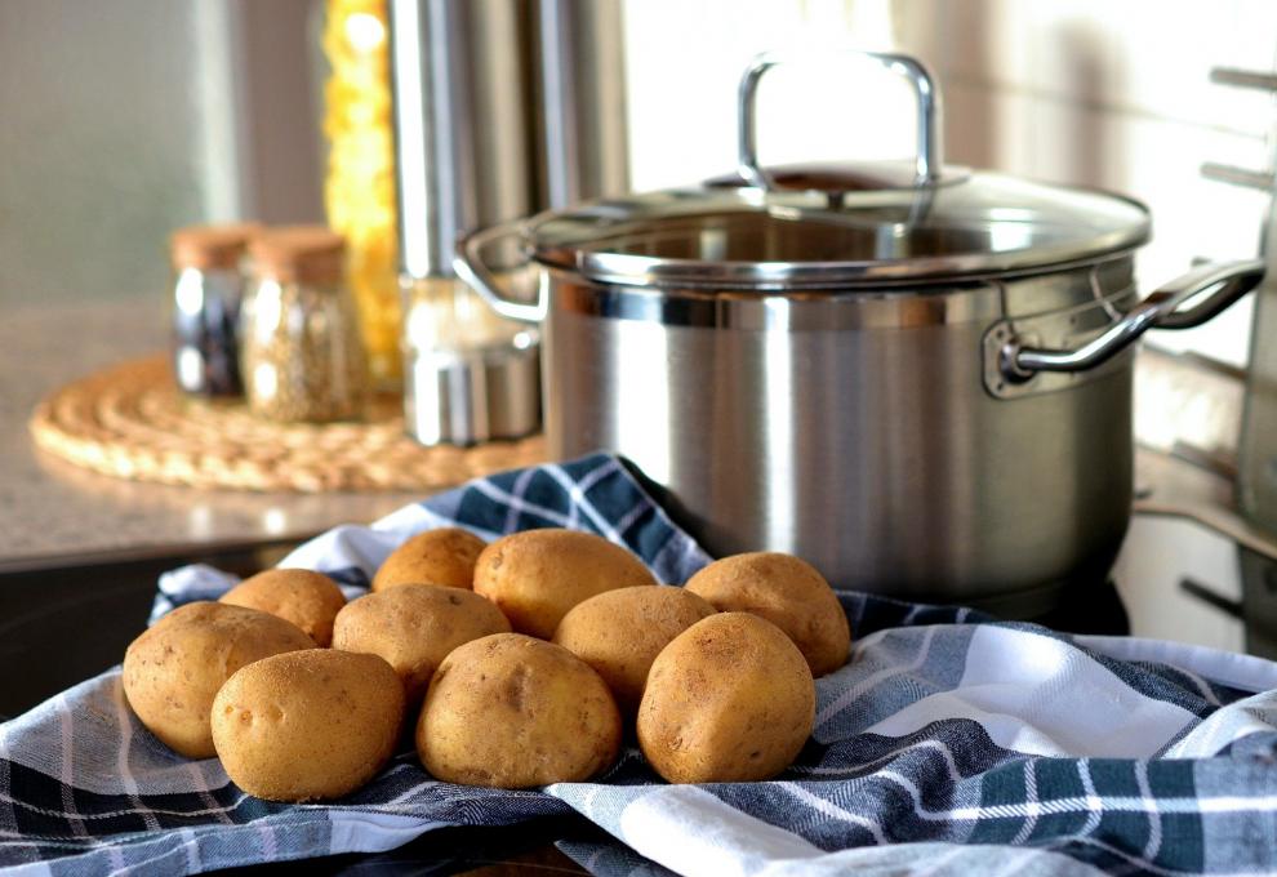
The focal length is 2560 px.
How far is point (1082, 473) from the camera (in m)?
1.018
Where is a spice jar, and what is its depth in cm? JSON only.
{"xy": [302, 329], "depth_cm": 141.2}
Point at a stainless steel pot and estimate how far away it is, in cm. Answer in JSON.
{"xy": [863, 359], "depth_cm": 97.5}
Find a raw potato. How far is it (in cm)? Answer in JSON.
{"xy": [517, 716], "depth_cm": 84.9}
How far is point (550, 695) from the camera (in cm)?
84.9
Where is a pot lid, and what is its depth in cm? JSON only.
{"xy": [840, 218], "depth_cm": 105.2}
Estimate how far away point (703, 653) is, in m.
0.852
